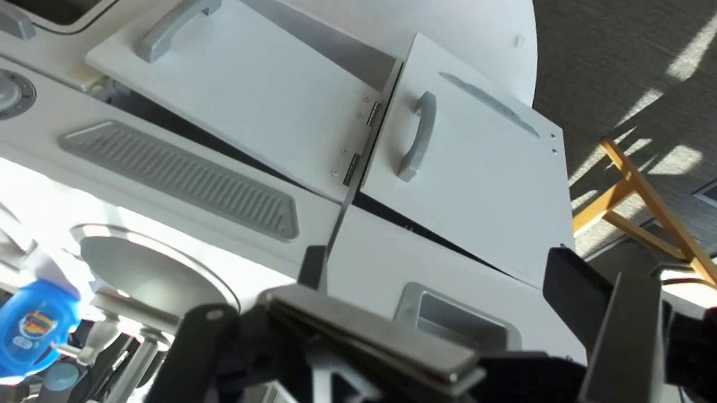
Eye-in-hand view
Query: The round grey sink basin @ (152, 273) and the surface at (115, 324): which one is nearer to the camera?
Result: The nearer one is the round grey sink basin @ (152, 273).
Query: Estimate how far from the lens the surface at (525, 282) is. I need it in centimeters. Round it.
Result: It's roughly 40 cm from the lens.
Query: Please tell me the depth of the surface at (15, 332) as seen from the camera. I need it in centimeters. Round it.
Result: It's roughly 43 cm from the lens.
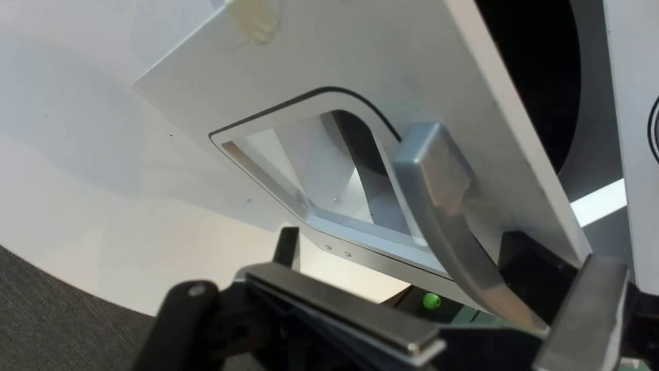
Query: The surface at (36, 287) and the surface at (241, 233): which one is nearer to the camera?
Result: The nearer one is the surface at (241, 233).
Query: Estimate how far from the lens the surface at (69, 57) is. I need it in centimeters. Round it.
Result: It's roughly 33 cm from the lens.
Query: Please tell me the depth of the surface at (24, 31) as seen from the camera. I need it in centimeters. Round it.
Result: It's roughly 31 cm from the lens.
